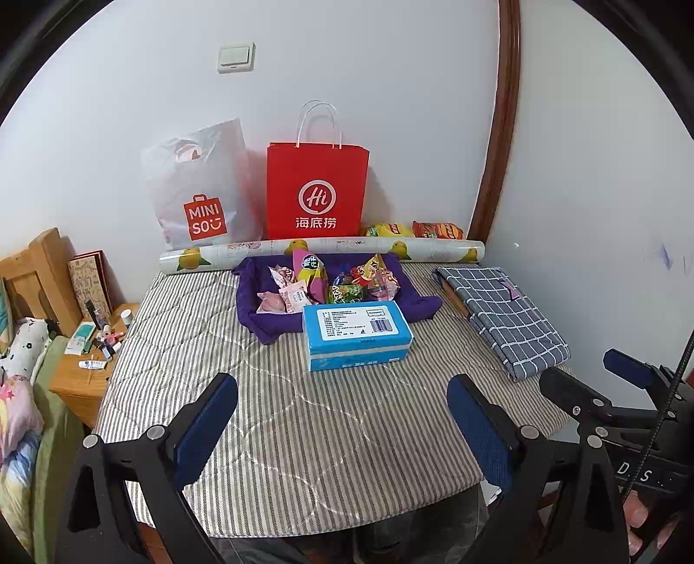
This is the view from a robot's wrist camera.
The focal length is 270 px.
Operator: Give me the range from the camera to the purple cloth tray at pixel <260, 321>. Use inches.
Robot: It's 16.3 in away.
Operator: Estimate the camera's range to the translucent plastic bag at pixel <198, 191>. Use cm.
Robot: That's 46.6 cm.
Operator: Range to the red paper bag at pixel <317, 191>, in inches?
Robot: It's 22.1 in away.
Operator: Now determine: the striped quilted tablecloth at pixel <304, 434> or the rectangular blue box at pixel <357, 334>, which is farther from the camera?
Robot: That's the rectangular blue box.
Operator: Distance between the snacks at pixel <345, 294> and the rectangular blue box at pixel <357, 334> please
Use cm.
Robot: The distance is about 11.2 cm.
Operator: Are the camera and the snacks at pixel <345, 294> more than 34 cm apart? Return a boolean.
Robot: True
